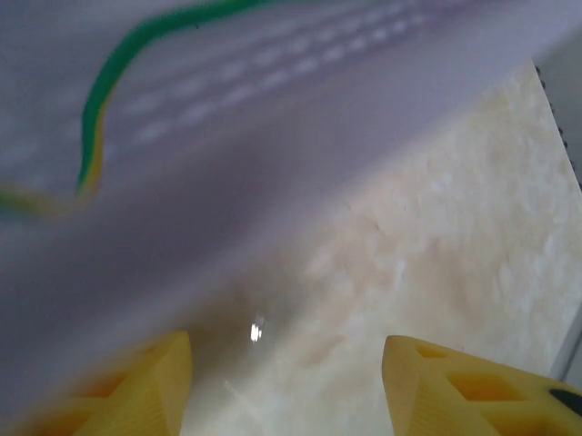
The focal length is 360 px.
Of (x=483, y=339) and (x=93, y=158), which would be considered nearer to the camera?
(x=93, y=158)

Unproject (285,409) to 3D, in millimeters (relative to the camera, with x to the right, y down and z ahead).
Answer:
(0, 66, 125)

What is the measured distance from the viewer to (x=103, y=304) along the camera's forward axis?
0.10m

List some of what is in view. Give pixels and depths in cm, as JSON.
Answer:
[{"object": "lavender basket", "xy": [273, 154], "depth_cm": 12.9}]

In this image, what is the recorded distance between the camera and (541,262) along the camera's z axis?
22.7 cm

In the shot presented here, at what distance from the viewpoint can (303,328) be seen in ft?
0.43

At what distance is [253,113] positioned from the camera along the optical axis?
12.6 cm

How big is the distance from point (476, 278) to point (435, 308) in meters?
0.04

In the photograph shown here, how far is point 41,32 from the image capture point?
9.5 cm

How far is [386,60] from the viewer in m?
0.16

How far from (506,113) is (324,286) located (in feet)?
0.56

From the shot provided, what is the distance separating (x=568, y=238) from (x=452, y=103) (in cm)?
14.7

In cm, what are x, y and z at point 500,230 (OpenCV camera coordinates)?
(12.4, 0.5, 20.4)

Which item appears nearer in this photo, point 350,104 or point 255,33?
point 255,33

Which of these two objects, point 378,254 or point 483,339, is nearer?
point 378,254

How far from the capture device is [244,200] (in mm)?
122

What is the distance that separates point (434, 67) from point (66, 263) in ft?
0.60

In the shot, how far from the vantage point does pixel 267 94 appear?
0.13 m
